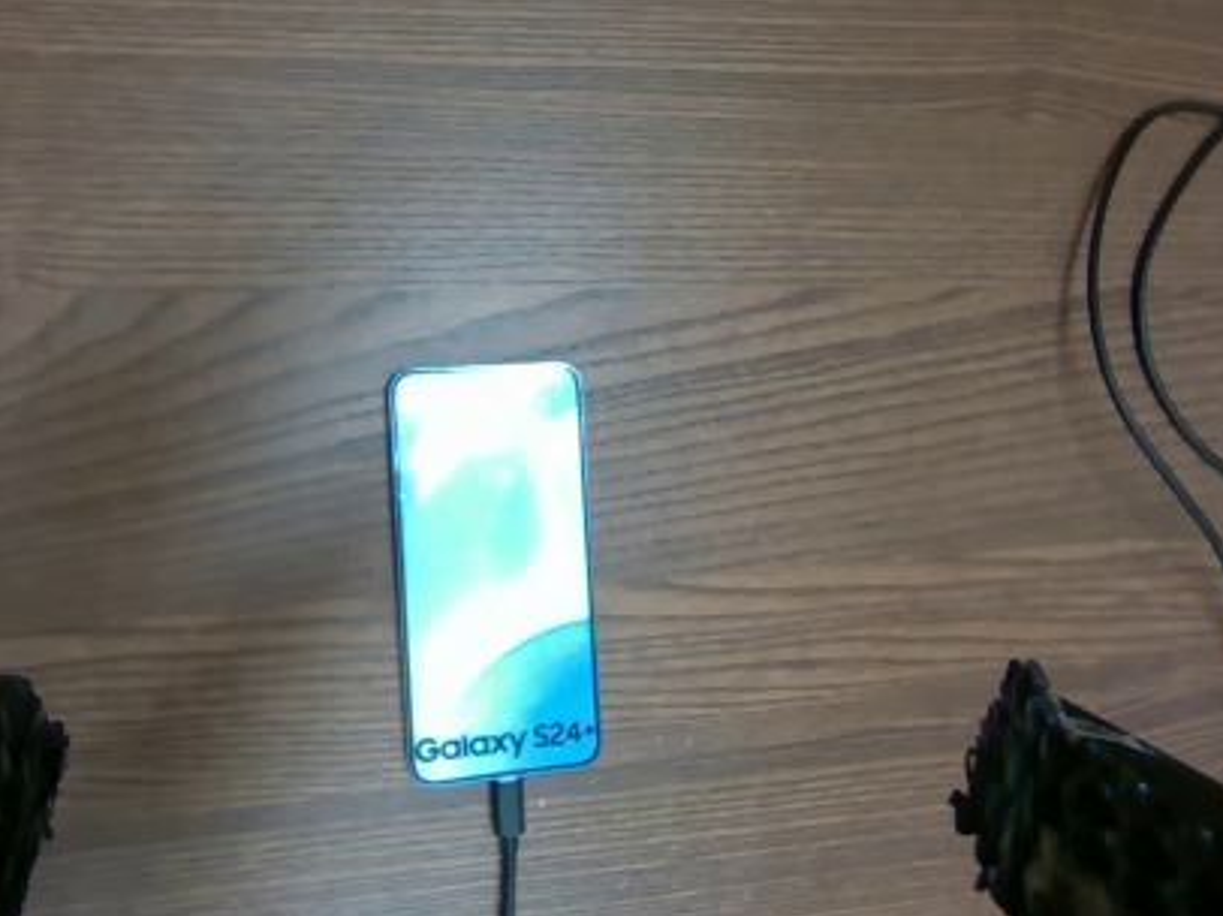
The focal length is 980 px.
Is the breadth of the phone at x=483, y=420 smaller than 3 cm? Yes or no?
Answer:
No.
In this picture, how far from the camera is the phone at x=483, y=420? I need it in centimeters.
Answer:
It's about 37.9 cm away.
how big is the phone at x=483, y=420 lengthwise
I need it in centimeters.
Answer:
Approximately 15.8 cm.
